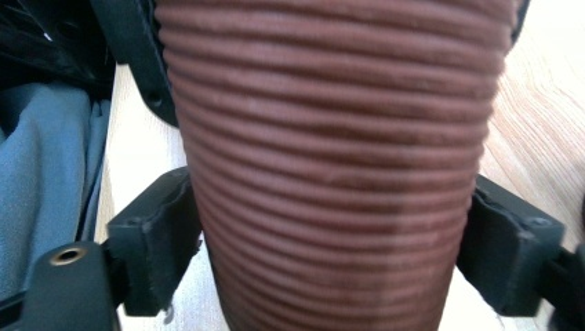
More than 0.12 meters between the camera and the point at <476, 282>? Answer yes or no.
No.
How far do you reckon the cup at <331, 171> is from the point at <210, 112> in m? Number only.
0.023
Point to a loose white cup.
Loose white cup not found.
Is the point at <64, 86> less than 0.33 meters from the camera? Answer yes or no.
Yes.
